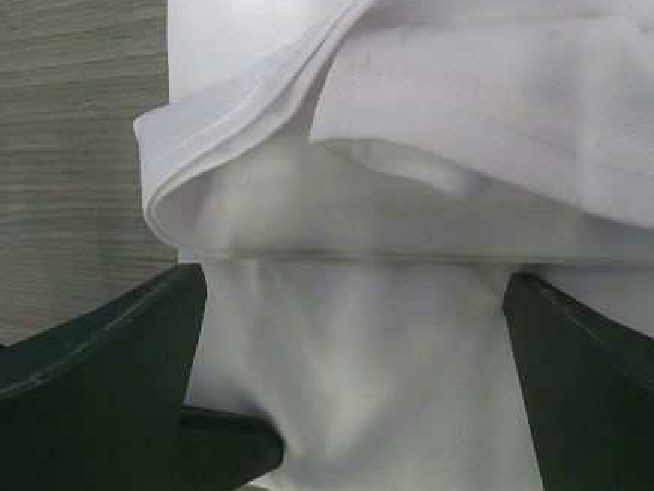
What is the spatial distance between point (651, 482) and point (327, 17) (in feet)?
0.424

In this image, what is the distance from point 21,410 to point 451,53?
10.6 centimetres

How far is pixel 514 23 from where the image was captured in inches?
5.01

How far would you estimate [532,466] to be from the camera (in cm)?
14.9

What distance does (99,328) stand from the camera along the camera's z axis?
0.341 ft

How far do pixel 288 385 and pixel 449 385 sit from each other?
50 mm

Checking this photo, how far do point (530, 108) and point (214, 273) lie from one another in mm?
110

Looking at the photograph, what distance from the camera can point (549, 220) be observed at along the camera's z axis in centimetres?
13.1

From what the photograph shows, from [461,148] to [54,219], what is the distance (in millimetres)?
170

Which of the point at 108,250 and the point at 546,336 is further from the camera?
the point at 108,250

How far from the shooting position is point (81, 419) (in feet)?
0.300

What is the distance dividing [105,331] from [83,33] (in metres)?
0.152

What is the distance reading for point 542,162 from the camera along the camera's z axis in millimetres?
118

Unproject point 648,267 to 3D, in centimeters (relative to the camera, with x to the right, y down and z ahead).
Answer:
(7.2, 0.5, 12.7)

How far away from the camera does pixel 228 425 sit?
178 millimetres

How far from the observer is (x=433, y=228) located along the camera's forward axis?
0.146 meters

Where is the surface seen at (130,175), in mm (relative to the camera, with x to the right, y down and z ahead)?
(-69, -25, 210)

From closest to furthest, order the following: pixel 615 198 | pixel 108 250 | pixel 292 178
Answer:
pixel 615 198, pixel 292 178, pixel 108 250

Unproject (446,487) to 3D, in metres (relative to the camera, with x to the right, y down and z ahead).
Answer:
(0.032, 0.065, 0.158)

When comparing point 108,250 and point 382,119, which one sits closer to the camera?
point 382,119

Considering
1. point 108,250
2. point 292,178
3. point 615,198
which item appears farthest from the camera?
point 108,250

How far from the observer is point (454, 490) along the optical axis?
0.158 metres

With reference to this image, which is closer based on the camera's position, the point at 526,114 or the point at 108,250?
the point at 526,114
